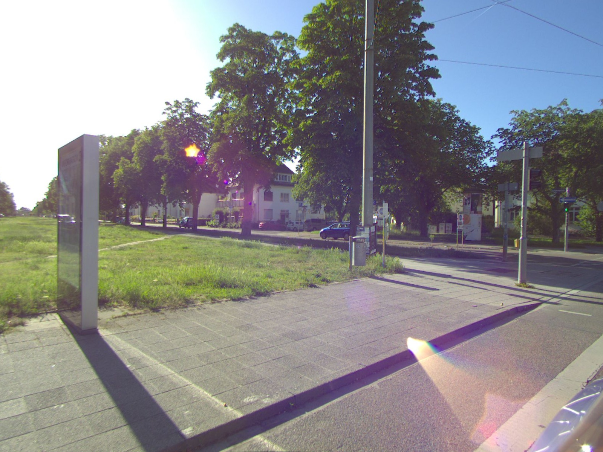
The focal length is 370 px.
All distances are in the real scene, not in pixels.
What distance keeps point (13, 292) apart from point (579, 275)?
13.9m

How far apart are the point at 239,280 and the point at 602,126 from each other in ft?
88.5

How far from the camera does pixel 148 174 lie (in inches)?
1620

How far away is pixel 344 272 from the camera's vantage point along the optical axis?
31.6 feet

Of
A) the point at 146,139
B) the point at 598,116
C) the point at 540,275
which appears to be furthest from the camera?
the point at 146,139

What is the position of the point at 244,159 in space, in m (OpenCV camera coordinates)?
(-3.69, -4.10, 23.63)

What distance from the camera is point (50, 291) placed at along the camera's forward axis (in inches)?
232

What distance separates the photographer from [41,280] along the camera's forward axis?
248 inches

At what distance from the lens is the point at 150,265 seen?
389 inches

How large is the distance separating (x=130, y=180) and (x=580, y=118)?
40686 mm

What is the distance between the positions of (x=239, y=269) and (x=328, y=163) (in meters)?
8.93

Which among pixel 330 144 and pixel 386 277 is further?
pixel 330 144

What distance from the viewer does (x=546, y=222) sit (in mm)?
45035

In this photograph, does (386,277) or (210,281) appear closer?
(210,281)

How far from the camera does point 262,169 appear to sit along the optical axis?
93.2 ft

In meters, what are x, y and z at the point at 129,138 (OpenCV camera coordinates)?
(-23.60, -11.47, 49.50)

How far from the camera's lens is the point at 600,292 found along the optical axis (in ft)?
29.4

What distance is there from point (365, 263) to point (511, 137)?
23.3 m

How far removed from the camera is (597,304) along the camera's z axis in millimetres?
7628

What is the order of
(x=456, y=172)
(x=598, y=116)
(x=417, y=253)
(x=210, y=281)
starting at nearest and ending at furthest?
(x=210, y=281)
(x=417, y=253)
(x=598, y=116)
(x=456, y=172)

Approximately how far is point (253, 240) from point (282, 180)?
1624 inches

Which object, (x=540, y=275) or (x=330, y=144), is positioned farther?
(x=330, y=144)

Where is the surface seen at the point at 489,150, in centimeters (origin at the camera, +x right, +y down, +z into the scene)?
(1421, -557, 2952)
